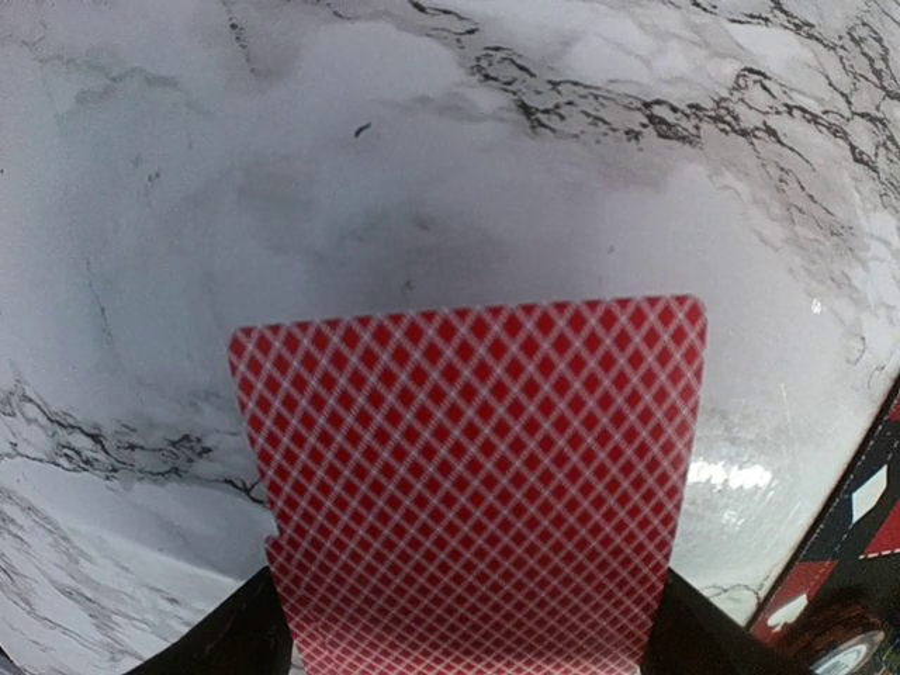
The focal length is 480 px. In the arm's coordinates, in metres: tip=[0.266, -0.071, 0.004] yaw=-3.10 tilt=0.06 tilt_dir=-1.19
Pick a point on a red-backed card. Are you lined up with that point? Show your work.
Red-backed card: pixel (473, 467)
Going straight down, the gripper lands at: (463, 590)
Gap right in the picture ~ 0.003 m
Gap up in the picture ~ 0.045 m
Picture right, in the arm's axes = (cos(yaw), sin(yaw)) = (cos(-3.10), sin(-3.10)) = (-0.999, -0.042)
Picture up, in the arm's axes = (-sin(yaw), cos(yaw)) = (0.042, -0.999)
Move = gap right * picture right + gap up * picture up = 0.003 * (-0.999, -0.042) + 0.045 * (0.042, -0.999) = (-0.001, -0.045) m
Goal = tip + move = (0.266, -0.071) + (-0.001, -0.045) = (0.265, -0.116) m
Length of the move = sqrt((-0.001)**2 + (-0.045)**2) = 0.045 m
Lined up (within 0.02 m)? 0.045 >= 0.02, so no
